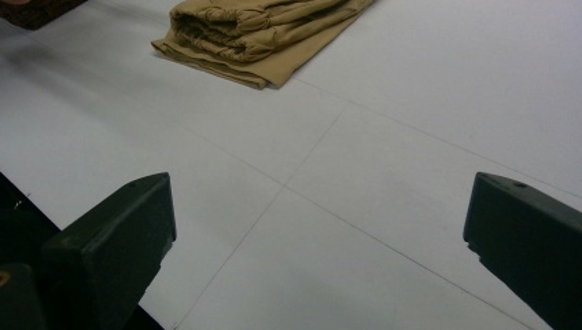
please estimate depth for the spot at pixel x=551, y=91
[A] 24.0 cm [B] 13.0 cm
A
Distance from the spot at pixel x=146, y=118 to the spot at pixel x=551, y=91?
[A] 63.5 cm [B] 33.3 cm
B
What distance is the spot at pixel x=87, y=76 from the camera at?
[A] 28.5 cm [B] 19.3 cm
A
